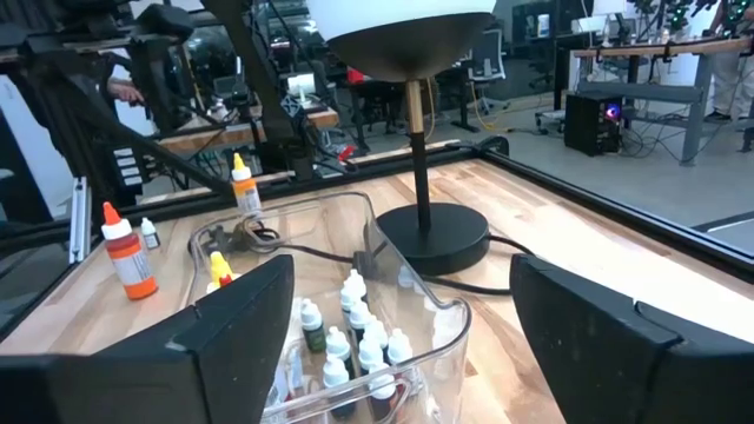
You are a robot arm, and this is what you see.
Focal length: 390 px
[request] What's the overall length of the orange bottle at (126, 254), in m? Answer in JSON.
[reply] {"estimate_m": 0.120}
